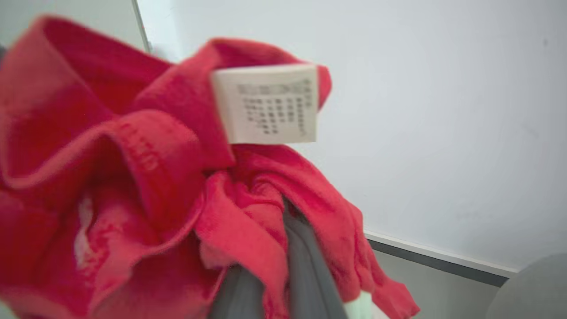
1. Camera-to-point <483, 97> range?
Around 0.396 m.
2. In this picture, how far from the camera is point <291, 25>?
Around 0.521 m.
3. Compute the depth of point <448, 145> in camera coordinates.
Around 0.461 m.
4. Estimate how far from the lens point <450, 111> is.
Around 0.434 m.
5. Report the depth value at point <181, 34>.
Around 0.708 m.
